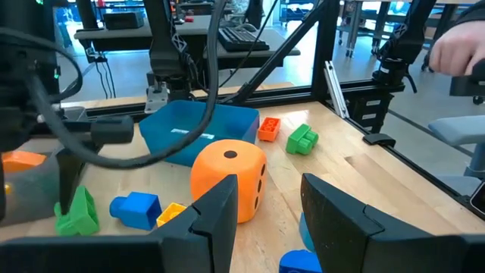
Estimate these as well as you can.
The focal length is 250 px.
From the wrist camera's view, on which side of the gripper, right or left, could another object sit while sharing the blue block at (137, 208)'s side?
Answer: left
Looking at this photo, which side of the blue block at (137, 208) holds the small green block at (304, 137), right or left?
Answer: right
